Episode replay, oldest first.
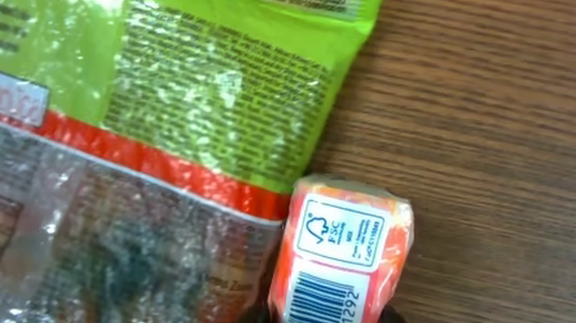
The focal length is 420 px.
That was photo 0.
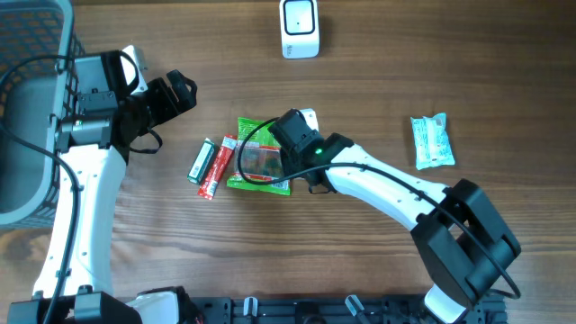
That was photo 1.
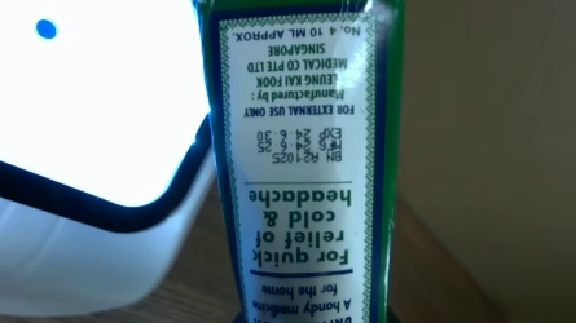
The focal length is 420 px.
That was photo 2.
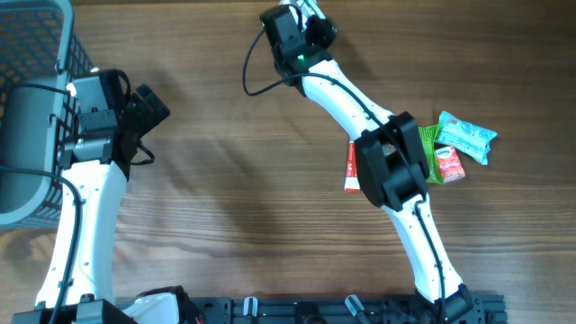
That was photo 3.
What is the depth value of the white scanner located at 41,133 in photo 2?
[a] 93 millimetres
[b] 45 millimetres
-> [a] 93 millimetres
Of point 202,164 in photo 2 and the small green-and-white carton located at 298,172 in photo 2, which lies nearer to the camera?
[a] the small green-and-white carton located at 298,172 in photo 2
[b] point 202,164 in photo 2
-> [a] the small green-and-white carton located at 298,172 in photo 2
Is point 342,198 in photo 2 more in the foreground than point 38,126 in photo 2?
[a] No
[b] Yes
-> [b] Yes
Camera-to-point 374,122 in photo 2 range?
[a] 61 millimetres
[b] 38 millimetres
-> [a] 61 millimetres
